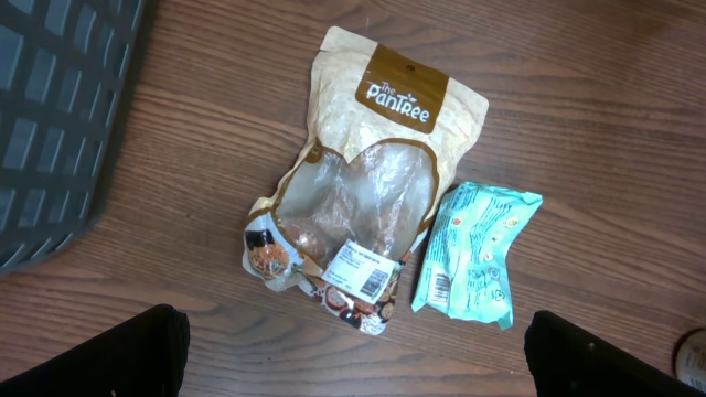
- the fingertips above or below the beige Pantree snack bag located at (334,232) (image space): Below.
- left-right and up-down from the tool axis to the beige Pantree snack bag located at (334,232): Left by 1.4 cm, down by 7.2 cm.
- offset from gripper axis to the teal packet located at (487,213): Right by 10.6 cm, down by 6.4 cm.
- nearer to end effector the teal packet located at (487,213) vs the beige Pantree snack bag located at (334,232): The beige Pantree snack bag.
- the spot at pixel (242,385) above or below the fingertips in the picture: Below.
